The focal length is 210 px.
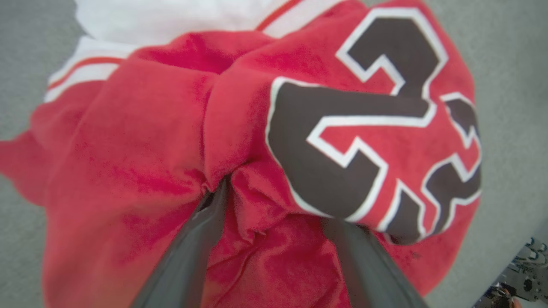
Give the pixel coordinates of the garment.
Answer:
(150,128)

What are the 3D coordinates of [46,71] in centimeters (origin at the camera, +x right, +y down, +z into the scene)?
(-13.8, -4.6, 12.0)

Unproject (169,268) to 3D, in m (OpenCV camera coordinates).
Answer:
(-0.029, 0.033, 0.057)

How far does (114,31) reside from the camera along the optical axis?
0.401 ft

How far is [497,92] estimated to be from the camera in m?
0.145

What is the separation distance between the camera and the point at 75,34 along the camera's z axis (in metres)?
0.123

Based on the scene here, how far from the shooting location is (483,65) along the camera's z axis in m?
0.145

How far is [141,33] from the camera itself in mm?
123

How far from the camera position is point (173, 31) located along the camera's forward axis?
124 mm

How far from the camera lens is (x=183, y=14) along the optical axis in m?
0.128

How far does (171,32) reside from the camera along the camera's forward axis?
124 mm
